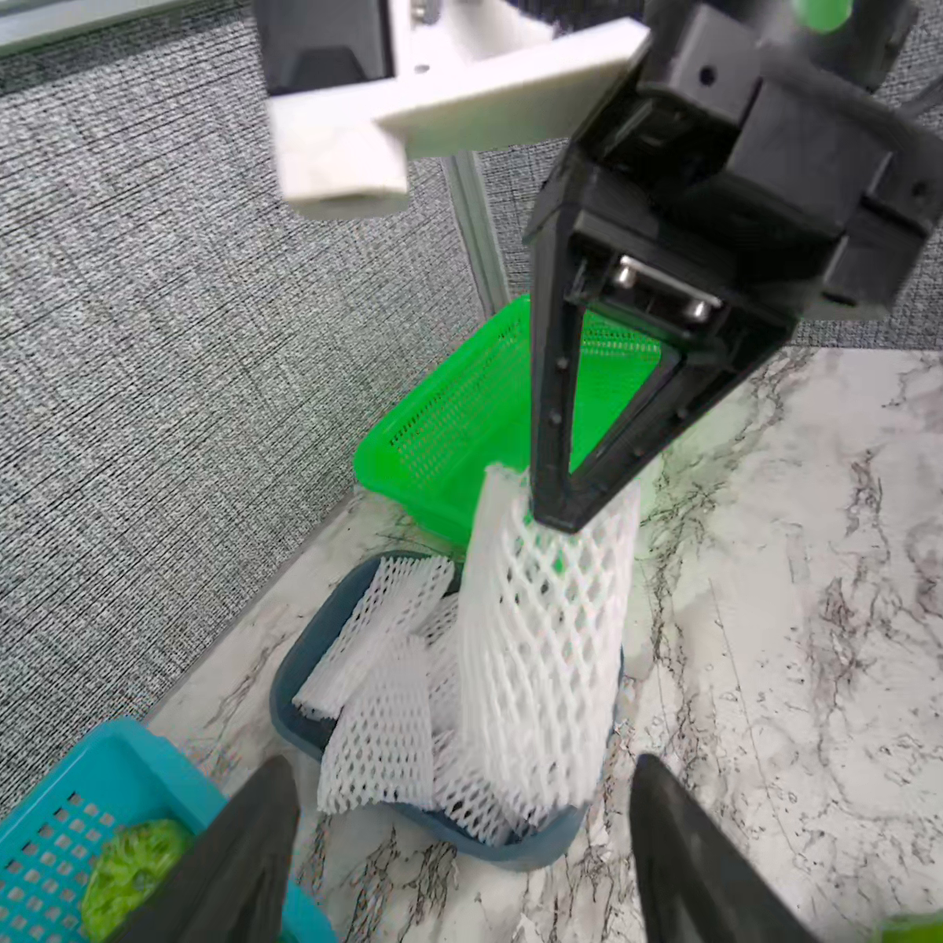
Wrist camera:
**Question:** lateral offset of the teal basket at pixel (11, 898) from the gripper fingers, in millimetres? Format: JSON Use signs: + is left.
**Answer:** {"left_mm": 273}

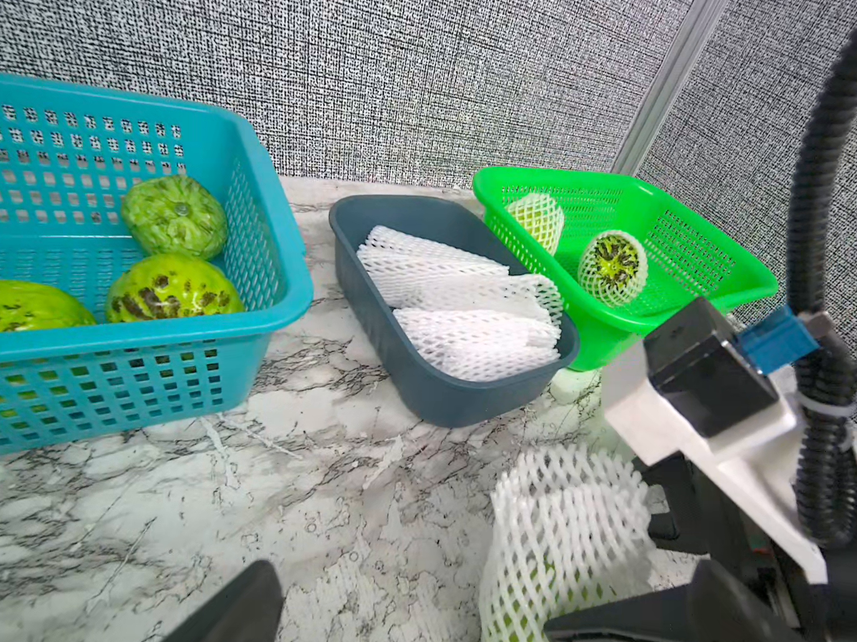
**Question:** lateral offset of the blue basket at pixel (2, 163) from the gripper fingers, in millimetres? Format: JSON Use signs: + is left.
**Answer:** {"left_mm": 339}

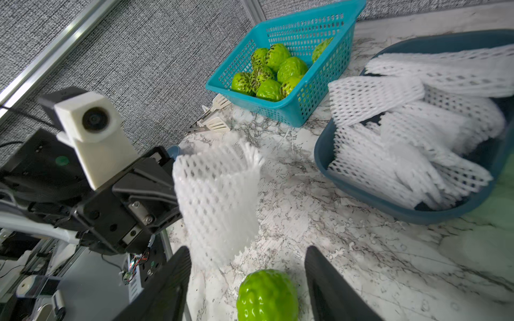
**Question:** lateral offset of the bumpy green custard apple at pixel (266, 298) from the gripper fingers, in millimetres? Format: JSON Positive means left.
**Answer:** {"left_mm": -18}

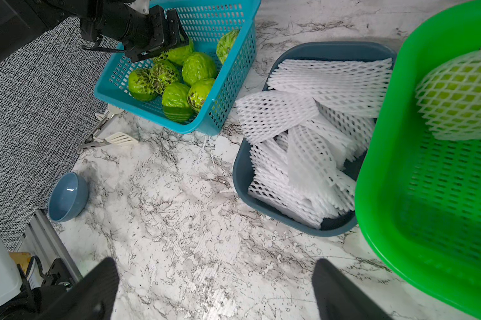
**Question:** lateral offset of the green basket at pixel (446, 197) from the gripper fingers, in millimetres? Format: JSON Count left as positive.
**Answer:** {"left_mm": -261}

